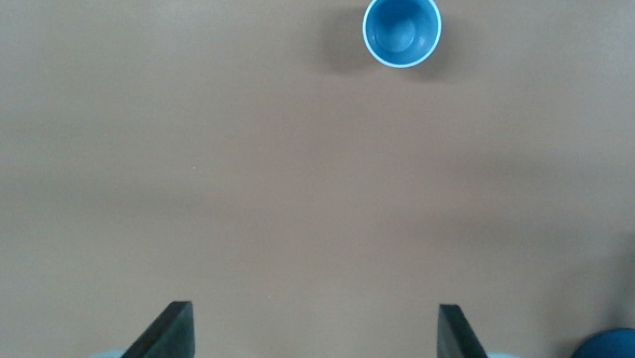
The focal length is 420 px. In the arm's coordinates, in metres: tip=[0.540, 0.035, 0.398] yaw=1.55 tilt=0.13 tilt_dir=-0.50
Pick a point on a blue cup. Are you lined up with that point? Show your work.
Blue cup: pixel (403, 23)
Spot straight below the gripper: (353, 138)
Error right in the image ~ 0.063 m
Error up in the image ~ 0.145 m
Image right, in the arm's axes = (cos(yaw), sin(yaw)) = (cos(1.55), sin(1.55)) = (0.021, 1.000)
Image up, in the arm's axes = (-sin(yaw), cos(yaw)) = (-1.000, 0.021)
Move = error right * image right + error up * image up = 0.063 * (0.021, 1.000) + 0.145 * (-1.000, 0.021) = (-0.144, 0.066) m
Target = tip + move = (0.540, 0.035) + (-0.144, 0.066) = (0.396, 0.101) m
Length of the move = sqrt((-0.144)**2 + 0.066**2) = 0.158 m
Lined up (within 0.02 m)? 0.158 >= 0.02, so no
